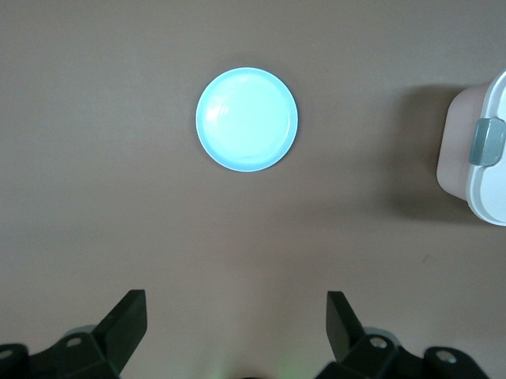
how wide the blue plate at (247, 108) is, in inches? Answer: around 7.3 in
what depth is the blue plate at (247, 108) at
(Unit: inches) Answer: around 22.3 in
